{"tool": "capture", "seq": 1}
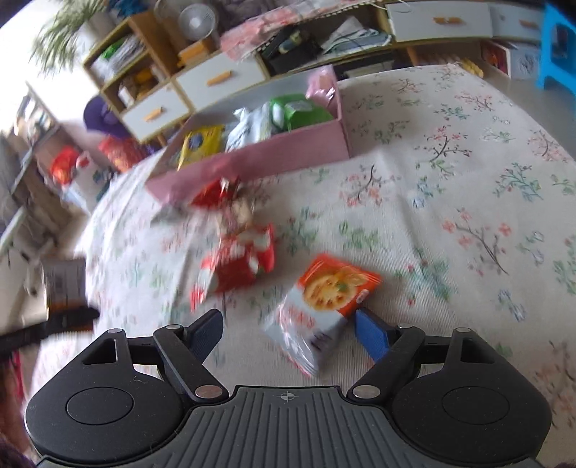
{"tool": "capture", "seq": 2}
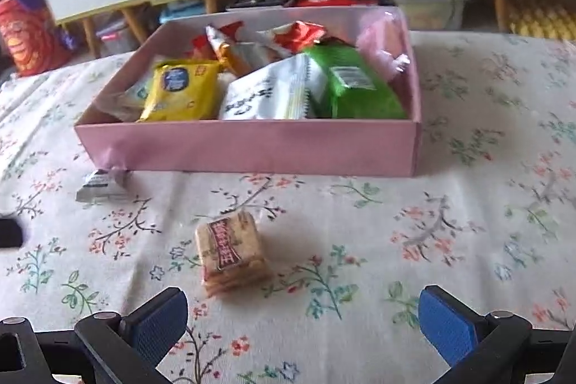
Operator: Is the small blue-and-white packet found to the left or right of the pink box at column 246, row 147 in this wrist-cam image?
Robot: left
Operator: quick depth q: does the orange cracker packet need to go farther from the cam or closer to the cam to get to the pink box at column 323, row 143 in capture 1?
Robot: farther
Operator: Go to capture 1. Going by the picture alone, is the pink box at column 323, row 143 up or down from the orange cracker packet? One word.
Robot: up
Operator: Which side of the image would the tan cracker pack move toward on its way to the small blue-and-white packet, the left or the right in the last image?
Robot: left
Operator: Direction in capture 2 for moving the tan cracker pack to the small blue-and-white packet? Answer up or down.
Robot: up
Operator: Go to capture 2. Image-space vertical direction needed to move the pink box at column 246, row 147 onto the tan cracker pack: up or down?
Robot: down
